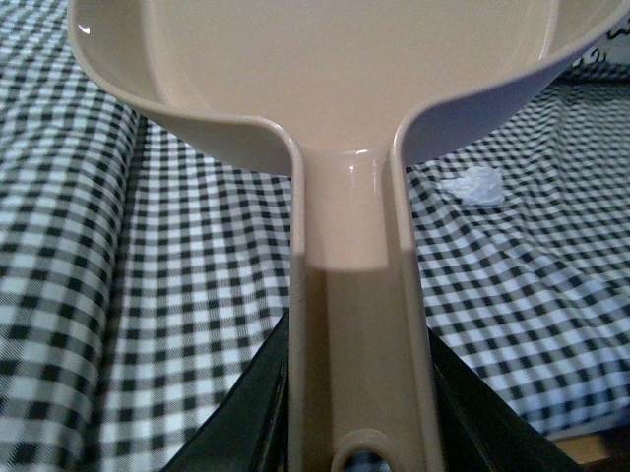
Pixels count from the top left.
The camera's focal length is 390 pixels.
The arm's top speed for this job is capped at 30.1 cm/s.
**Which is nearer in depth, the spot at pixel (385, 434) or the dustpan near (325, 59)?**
the spot at pixel (385, 434)

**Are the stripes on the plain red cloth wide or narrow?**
The cloth is black-and-white checked, not red.

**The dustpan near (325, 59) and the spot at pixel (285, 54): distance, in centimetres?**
1.9cm

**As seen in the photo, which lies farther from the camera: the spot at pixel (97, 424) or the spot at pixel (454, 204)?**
the spot at pixel (454, 204)

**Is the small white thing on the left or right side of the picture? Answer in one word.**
Right

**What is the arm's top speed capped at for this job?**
The arm's top speed is capped at 30.1 cm/s.

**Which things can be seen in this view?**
Patterned cloth, beige tool with a handle, crumpled white item, black gripper parts

